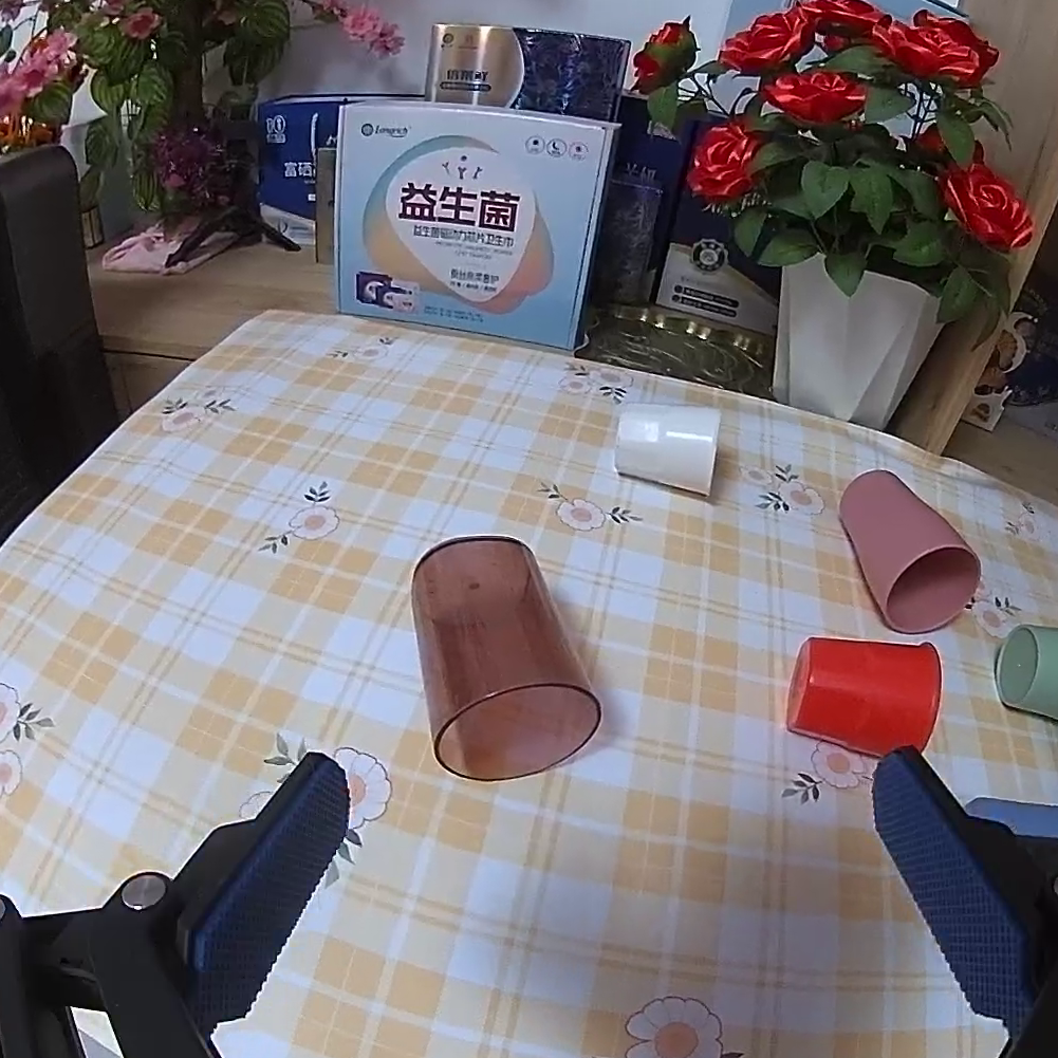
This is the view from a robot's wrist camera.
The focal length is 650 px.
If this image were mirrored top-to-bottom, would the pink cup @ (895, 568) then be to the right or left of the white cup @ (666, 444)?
Right.

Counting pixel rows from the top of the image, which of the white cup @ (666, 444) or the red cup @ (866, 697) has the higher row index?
The red cup.

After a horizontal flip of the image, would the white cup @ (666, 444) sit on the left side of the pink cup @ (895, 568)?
No.

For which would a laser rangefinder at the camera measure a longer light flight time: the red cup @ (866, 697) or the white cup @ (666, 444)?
The white cup.

